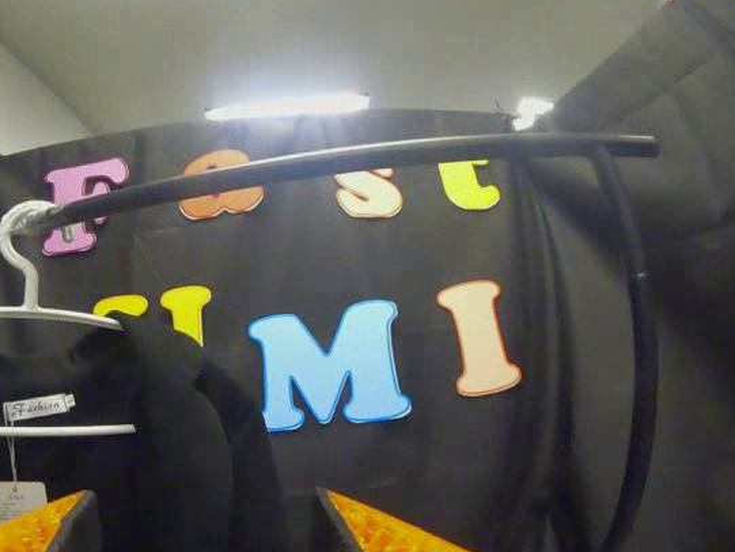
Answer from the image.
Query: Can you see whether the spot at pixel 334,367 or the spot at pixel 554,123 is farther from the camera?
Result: The spot at pixel 554,123.
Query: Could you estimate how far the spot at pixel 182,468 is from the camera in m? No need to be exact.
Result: 0.26 m.
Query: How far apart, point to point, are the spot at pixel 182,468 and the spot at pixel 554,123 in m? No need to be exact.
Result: 1.28 m.
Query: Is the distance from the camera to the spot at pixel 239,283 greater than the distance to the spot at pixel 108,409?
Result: Yes.
